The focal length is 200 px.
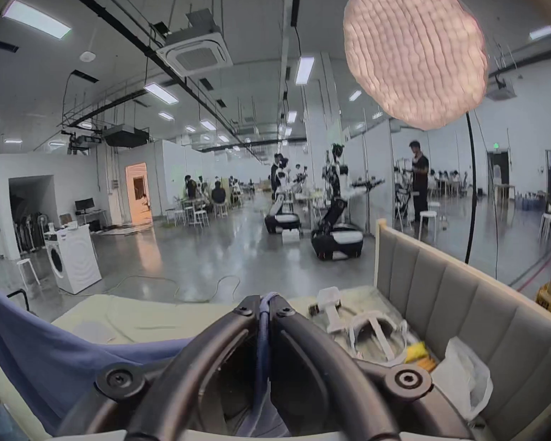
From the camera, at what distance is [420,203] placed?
3.315 metres

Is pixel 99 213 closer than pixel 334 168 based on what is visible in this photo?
No

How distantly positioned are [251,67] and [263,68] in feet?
1.424

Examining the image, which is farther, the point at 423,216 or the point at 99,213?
the point at 99,213

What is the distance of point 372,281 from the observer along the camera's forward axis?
200.6cm

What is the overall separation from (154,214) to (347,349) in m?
7.624

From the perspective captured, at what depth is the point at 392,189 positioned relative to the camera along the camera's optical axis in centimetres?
234.4

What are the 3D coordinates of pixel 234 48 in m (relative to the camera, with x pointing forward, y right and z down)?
(4.355, -1.130, -4.989)

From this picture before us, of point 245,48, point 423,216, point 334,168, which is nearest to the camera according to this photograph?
point 334,168

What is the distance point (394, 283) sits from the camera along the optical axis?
0.863 metres

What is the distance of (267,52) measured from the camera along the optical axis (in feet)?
15.535

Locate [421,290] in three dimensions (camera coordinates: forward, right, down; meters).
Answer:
(0.643, 0.584, 0.282)

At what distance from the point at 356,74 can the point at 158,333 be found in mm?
1805

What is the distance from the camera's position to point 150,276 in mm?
2435

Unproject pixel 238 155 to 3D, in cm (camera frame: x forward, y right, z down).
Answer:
(712.0, -136.7, -241.0)

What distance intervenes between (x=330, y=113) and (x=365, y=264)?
4.952 m

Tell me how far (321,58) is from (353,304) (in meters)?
7.096

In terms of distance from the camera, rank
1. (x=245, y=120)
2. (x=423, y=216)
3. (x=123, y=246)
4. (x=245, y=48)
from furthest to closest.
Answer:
(x=245, y=120), (x=245, y=48), (x=123, y=246), (x=423, y=216)

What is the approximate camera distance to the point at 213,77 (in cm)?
579.1

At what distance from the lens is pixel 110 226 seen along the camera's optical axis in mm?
5808

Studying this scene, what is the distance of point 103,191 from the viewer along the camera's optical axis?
5.590 m

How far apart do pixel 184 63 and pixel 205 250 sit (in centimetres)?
333.1

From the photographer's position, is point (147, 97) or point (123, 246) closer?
point (123, 246)
